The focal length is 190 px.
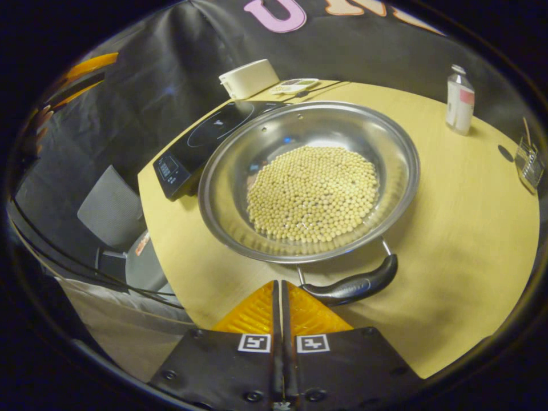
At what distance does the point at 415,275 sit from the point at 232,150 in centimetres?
31.5

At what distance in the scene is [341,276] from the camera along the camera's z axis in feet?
0.582

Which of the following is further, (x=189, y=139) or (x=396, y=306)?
(x=189, y=139)

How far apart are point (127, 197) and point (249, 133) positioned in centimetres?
87.3

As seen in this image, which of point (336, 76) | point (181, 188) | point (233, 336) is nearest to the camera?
point (233, 336)

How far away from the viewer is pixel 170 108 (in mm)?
722

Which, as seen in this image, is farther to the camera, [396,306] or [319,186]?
[319,186]

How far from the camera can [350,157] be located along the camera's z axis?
244mm

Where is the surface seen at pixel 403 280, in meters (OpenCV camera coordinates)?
(0.143, 0.094, 0.148)

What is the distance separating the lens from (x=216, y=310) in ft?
0.645

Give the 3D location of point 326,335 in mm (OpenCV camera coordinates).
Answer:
(24, 69, 62)

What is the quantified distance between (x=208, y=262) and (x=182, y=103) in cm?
88.0

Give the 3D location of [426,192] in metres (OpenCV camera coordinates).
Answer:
(0.212, -0.022, 0.190)

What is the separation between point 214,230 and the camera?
0.613 ft

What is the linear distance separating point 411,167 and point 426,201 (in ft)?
0.278

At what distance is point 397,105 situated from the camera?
1.019ft

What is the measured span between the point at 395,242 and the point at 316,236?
0.098 meters

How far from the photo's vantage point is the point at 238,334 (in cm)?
6.5

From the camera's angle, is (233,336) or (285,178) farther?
(285,178)

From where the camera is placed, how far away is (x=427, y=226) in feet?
0.550

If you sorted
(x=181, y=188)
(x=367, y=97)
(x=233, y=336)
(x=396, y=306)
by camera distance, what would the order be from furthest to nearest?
(x=367, y=97), (x=181, y=188), (x=396, y=306), (x=233, y=336)

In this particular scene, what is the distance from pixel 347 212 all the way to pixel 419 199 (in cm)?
11.1

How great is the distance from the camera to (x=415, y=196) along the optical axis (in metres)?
0.195
